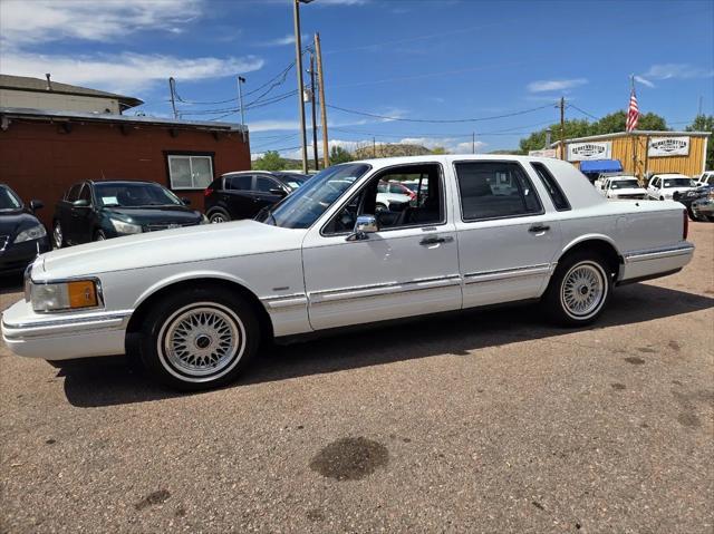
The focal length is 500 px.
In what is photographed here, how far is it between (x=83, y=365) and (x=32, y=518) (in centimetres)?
196

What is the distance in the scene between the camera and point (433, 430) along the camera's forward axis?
2.87 m

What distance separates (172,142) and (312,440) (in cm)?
1480

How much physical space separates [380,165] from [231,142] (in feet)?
46.4

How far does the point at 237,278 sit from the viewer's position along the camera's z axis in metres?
3.43

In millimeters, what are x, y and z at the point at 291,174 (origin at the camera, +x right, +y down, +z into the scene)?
(-1588, -2254, 12047)

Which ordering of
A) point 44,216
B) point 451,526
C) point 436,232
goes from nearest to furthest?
point 451,526
point 436,232
point 44,216

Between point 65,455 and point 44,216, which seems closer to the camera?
point 65,455

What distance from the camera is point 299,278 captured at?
11.7ft

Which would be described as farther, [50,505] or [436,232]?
[436,232]

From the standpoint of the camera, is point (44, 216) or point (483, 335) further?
point (44, 216)

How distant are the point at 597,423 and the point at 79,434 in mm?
3056

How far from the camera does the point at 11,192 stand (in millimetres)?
8094

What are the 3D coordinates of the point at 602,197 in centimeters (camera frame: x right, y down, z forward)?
(236, -66, 475)

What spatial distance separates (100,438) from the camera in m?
2.86

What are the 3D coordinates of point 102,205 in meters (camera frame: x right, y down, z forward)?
(-4.21, -1.01, 8.17)

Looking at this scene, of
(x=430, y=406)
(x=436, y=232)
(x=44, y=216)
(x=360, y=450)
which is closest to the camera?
(x=360, y=450)

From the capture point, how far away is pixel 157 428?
2.96 metres

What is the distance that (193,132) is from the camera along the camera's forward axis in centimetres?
1602

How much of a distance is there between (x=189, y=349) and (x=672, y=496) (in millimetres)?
2898

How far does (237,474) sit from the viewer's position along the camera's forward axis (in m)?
2.50

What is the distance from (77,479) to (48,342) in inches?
41.1

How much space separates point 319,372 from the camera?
12.3ft
